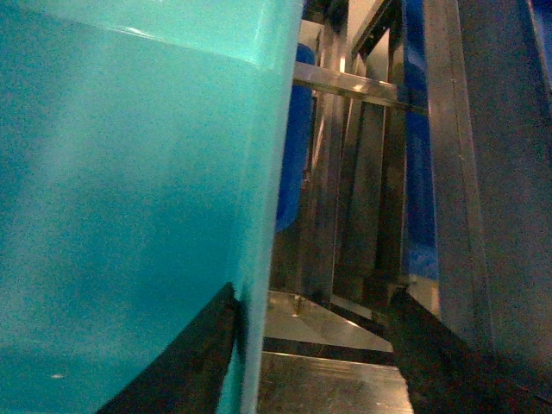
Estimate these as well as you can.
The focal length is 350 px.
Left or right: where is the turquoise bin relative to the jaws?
Left, no doubt.
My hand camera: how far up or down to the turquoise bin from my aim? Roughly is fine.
It's 3 cm up.
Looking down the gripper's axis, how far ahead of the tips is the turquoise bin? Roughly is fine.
I'd say 11 cm.
